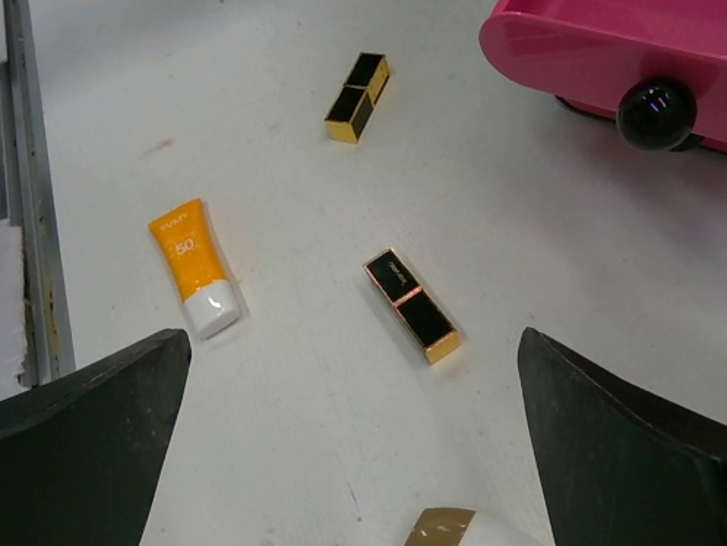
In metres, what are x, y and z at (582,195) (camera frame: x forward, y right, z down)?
(0.379, 0.147, -0.052)

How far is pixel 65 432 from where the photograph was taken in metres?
0.093

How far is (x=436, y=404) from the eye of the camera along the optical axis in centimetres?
33.6

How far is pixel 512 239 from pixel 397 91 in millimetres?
169

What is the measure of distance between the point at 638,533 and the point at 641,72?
0.216 m

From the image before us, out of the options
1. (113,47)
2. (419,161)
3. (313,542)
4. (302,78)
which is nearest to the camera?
(313,542)

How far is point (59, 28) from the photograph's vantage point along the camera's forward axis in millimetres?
640

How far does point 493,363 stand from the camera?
1.115ft

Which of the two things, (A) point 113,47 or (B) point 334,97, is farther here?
(A) point 113,47

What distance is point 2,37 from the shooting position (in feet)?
2.152

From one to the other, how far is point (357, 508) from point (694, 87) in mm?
266

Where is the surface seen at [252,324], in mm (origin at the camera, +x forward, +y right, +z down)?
(395, -76, 35)

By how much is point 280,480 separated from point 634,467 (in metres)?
0.285

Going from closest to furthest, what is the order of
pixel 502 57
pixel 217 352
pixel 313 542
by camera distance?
1. pixel 502 57
2. pixel 313 542
3. pixel 217 352

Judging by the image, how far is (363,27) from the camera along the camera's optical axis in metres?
0.515

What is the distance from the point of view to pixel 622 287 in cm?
34.2

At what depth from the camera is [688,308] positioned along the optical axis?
32.7 cm

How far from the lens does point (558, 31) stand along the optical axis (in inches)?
9.81

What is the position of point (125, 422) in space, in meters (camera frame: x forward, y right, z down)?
(0.115, -0.048, 0.030)

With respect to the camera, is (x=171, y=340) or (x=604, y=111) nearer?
(x=171, y=340)

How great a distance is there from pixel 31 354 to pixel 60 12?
16.99 inches

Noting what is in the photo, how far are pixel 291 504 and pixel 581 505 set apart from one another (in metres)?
0.254

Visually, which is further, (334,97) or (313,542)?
(334,97)
